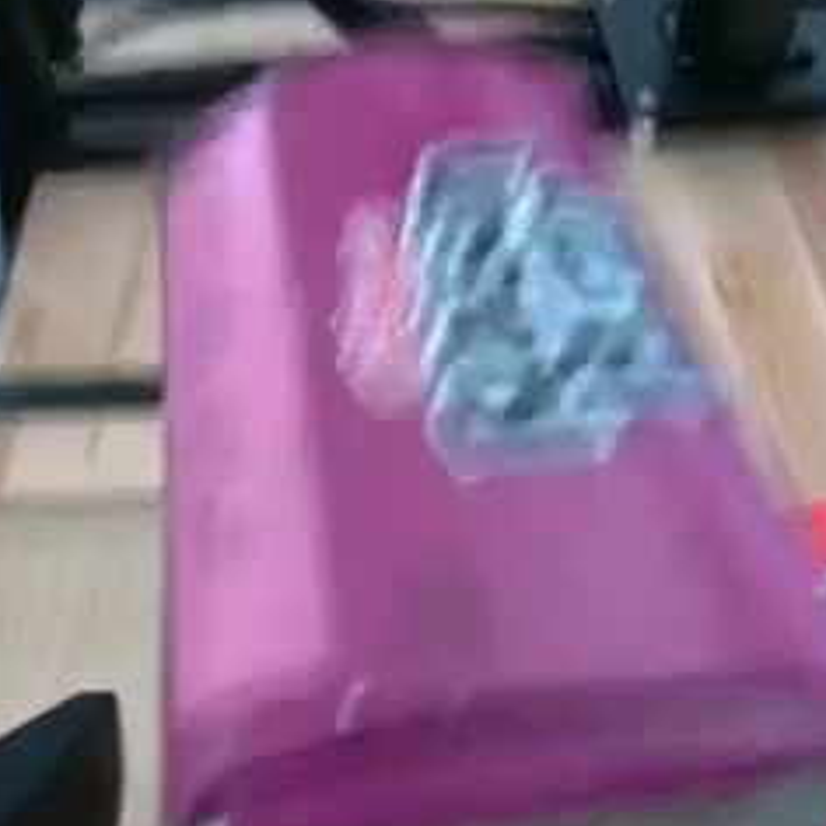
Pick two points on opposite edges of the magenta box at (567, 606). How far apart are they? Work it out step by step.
Real span ≈ 3.8 cm
Opposite edges: (164, 609), (822, 605)
Span in the image = √((822 − 164)² + (609 − 605)²) = 658 px
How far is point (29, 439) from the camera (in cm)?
46.8
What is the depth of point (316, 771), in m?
0.059
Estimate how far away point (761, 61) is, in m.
0.550
